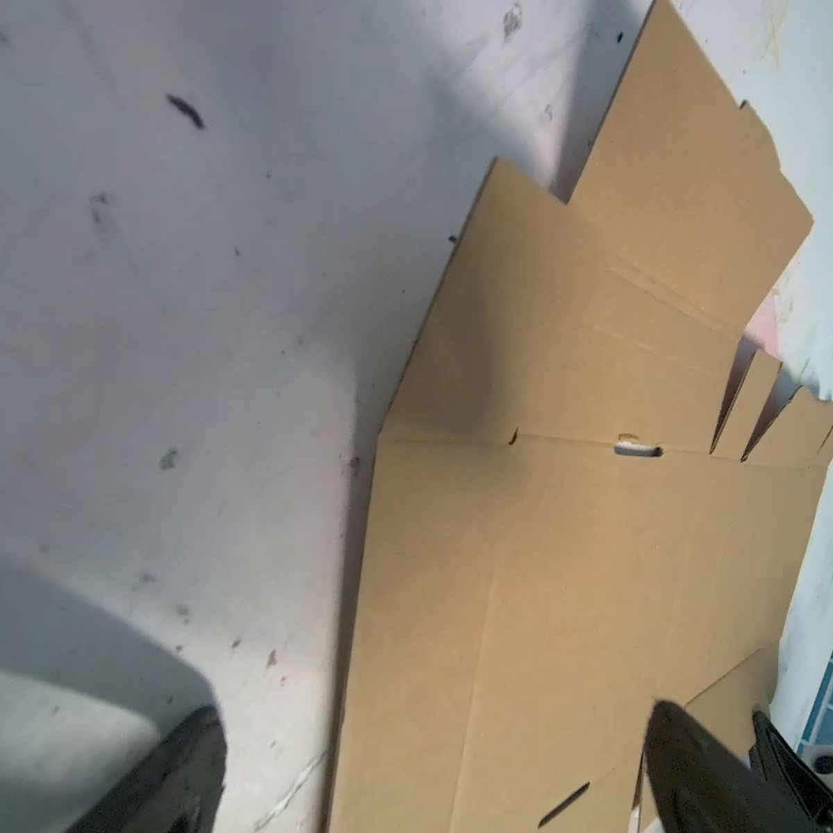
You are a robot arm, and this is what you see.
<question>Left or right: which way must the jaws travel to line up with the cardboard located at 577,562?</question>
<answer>right</answer>
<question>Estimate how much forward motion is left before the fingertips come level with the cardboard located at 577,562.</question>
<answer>2.7 inches</answer>
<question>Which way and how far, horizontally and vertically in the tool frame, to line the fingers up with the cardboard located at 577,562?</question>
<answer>right by 2.0 inches, down by 0.8 inches</answer>
